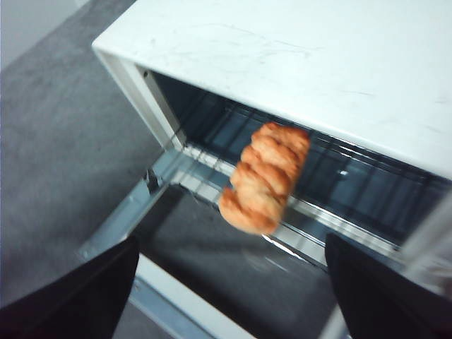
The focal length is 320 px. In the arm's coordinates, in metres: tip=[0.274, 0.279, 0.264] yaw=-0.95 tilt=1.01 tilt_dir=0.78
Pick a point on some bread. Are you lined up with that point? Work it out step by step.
Bread: at (265, 174)
Going straight down, the gripper lands at: (288, 336)
Error right in the image ≈ 0.002 m
Error up in the image ≈ 0.103 m
Image right, in the arm's axes = (cos(yaw), sin(yaw)) = (cos(-0.95), sin(-0.95)) = (0.582, -0.813)
Image up, in the arm's axes = (-sin(yaw), cos(yaw)) = (0.813, 0.582)
Move = error right × image right + error up × image up = 0.002 × (0.582, -0.813) + 0.103 × (0.813, 0.582) = (0.085, 0.058) m
New position = tip + move = (0.274, 0.279) + (0.085, 0.058) = (0.359, 0.337) m
Distance to move = √(0.085² + 0.058²) = 0.103 m
Lined up (within 0.02 m)? 0.103 ≥ 0.02, so no
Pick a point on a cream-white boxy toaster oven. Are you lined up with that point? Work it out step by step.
Cream-white boxy toaster oven: at (355, 73)
Going straight down, the gripper lands at: (288, 336)
Error right in the image ≈ 0.069 m
Error up in the image ≈ 0.114 m
Image right, in the arm's axes = (cos(yaw), sin(yaw)) = (cos(-0.95), sin(-0.95)) = (0.582, -0.813)
Image up, in the arm's axes = (-sin(yaw), cos(yaw)) = (0.813, 0.582)
Move = error right × image right + error up × image up = 0.069 × (0.582, -0.813) + 0.114 × (0.813, 0.582) = (0.133, 0.010) m
New position = tip + move = (0.274, 0.279) + (0.133, 0.010) = (0.407, 0.289) m
Distance to move = √(0.133² + 0.010²) = 0.133 m
Lined up (within 0.02 m)? 0.133 ≥ 0.02, so no
